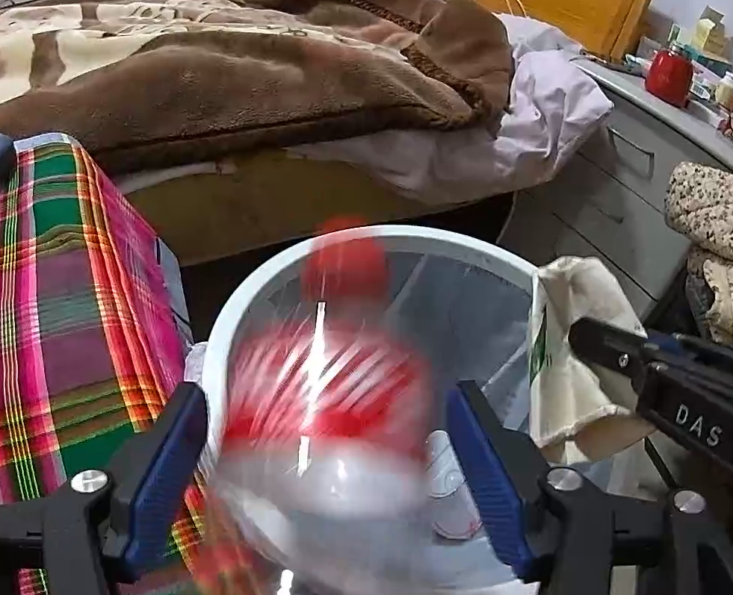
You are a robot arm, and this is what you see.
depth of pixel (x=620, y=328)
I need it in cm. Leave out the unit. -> 19.1
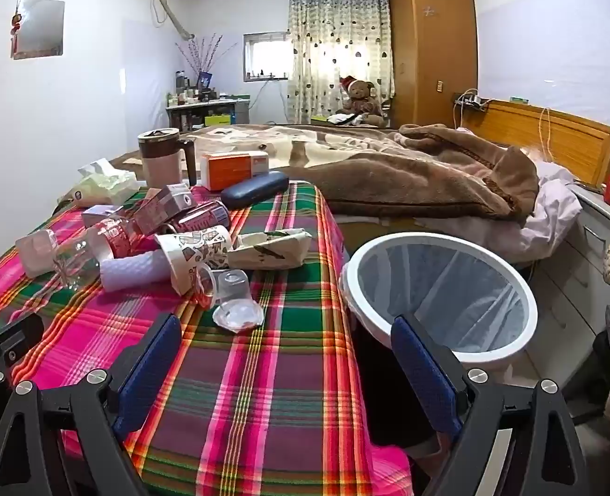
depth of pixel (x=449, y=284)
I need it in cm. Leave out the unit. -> 39.9
